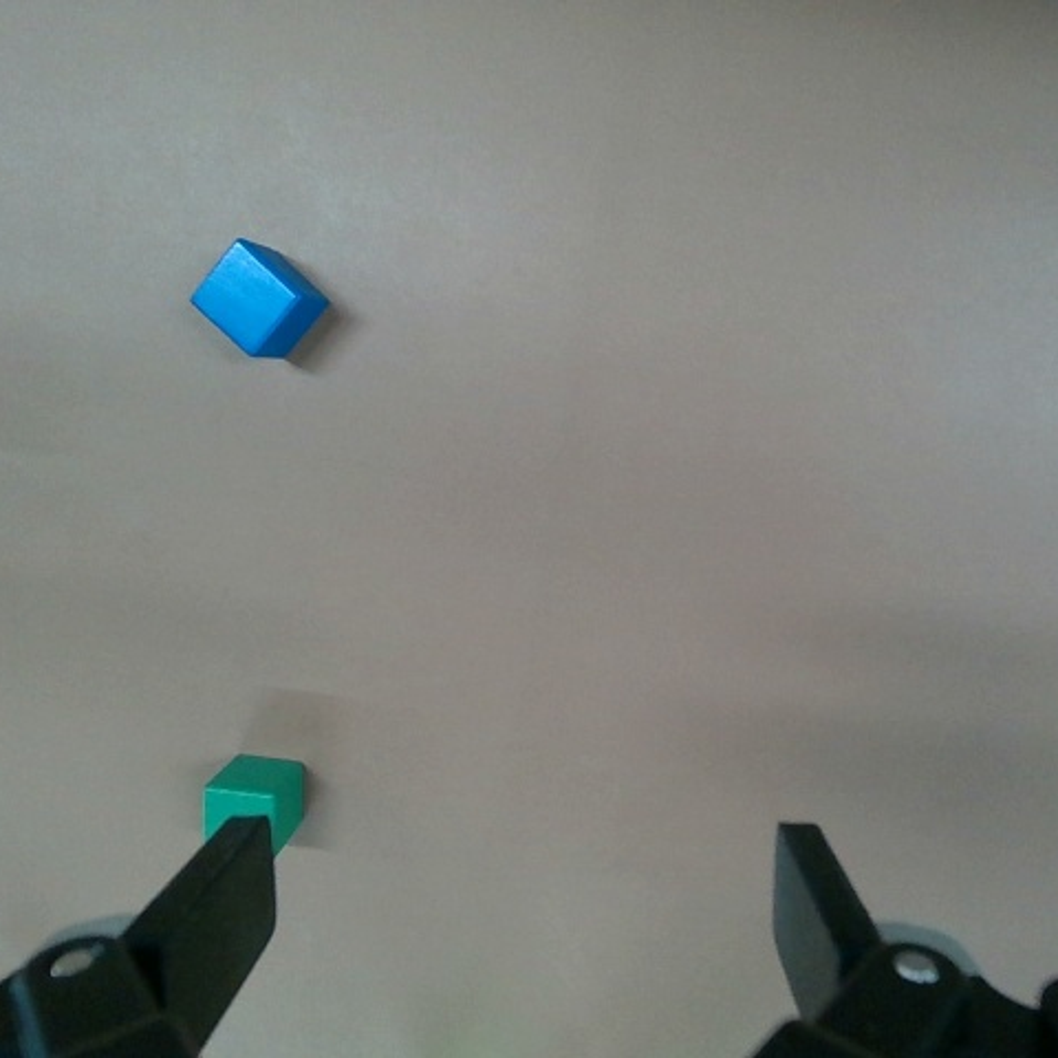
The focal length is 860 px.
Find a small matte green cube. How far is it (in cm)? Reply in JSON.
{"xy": [256, 801], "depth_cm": 55.8}
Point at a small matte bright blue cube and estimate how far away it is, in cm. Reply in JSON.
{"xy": [256, 300], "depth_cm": 49.8}
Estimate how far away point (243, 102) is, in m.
0.524
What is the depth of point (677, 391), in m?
0.545
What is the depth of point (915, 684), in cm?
57.4
